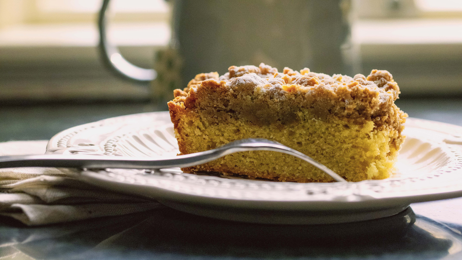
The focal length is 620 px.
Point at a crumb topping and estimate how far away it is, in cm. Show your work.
Location: (294, 94)
Endpoints: (175, 90), (397, 98)
Apparent size = sqrt((397 - 175)**2 + (98 - 90)**2) = 222 px
Actual size ~ 8.5 cm
Depth = focal length * actual size / apparent size = 620 * 8.5 / 222 = 23.7 cm
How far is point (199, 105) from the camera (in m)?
0.246
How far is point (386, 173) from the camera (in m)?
0.231
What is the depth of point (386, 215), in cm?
19.8
